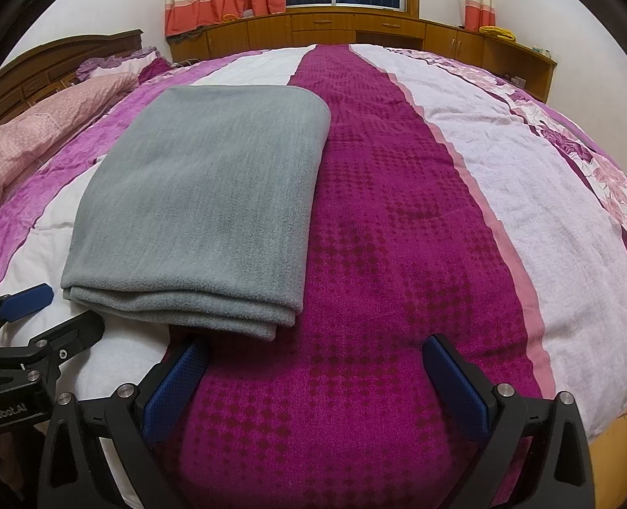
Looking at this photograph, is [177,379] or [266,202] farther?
[266,202]

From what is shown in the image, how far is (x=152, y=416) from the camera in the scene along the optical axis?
5.1cm

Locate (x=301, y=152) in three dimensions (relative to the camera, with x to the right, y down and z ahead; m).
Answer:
(-0.006, -0.051, 0.120)

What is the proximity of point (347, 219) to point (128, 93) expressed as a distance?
1.182 meters

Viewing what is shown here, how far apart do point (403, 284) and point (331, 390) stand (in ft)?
0.179

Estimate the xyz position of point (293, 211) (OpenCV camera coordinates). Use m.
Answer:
(-0.008, -0.017, 0.103)

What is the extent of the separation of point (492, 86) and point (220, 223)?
0.677 m

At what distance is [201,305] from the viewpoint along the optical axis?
0.271 feet

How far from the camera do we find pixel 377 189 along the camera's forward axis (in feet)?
0.486

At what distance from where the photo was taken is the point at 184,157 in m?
0.130

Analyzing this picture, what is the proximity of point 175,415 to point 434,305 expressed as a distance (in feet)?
0.358

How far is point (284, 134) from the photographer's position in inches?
4.84

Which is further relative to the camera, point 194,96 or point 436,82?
point 436,82

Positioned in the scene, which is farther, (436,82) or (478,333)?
(436,82)

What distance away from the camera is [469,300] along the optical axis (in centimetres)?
10.0

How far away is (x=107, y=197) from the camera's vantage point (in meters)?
0.119

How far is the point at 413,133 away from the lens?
0.197m

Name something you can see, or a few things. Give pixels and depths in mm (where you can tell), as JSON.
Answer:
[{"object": "bed cover", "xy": [399, 240], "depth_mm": 124}, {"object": "wooden headboard", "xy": [65, 52]}]
